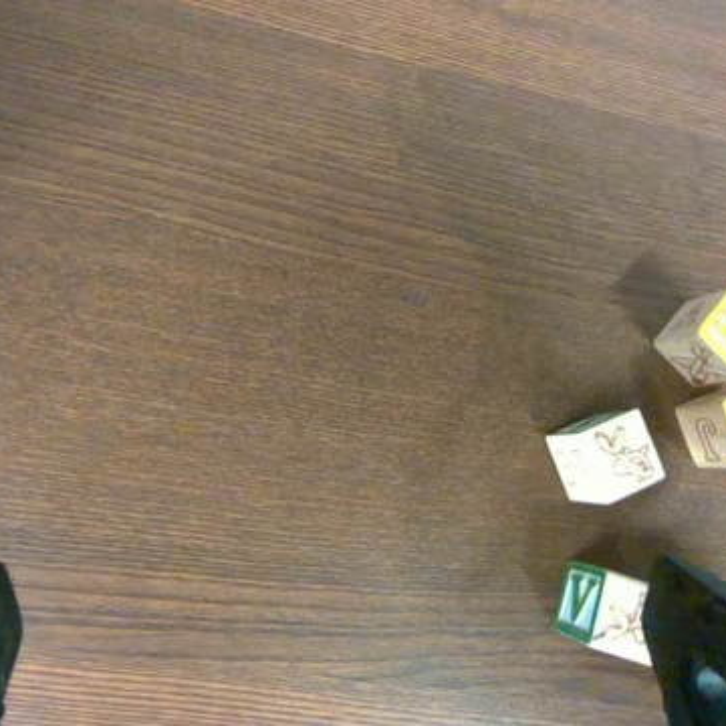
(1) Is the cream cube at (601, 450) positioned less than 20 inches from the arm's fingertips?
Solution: Yes
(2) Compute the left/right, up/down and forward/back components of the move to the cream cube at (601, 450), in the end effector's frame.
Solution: Right: 4.2 inches, down: 2.9 inches and forward: 5.9 inches
